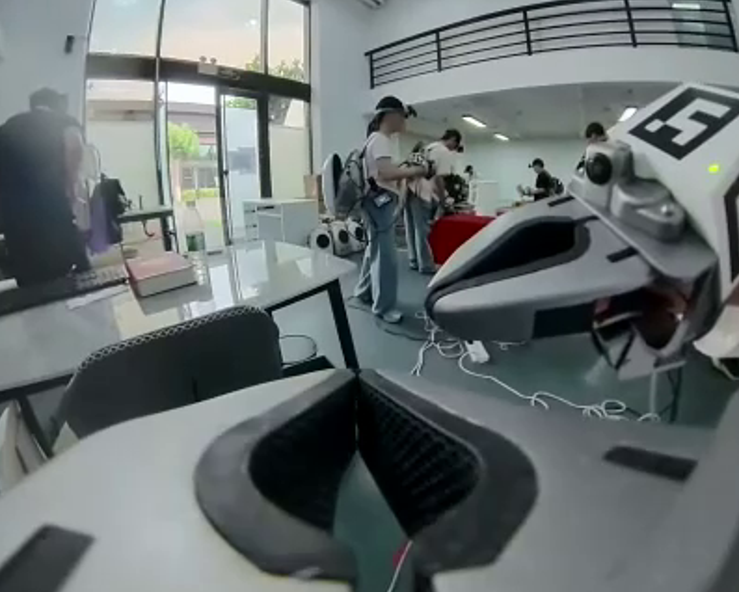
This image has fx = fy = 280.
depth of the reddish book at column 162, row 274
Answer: 0.67 metres
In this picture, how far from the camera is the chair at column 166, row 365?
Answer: 0.37 metres
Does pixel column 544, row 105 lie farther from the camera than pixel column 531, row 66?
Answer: Yes
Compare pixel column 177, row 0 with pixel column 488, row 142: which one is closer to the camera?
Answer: Pixel column 177, row 0
